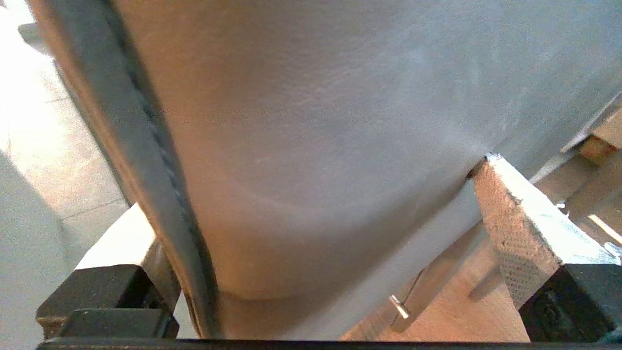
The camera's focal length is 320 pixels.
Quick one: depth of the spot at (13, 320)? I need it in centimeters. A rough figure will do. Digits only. 45
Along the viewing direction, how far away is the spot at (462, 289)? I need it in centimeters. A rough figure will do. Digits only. 85
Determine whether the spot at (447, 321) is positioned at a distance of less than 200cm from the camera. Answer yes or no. yes
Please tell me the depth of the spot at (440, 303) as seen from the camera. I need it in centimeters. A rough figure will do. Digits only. 82
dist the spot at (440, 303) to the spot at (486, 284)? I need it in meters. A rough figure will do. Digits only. 0.16
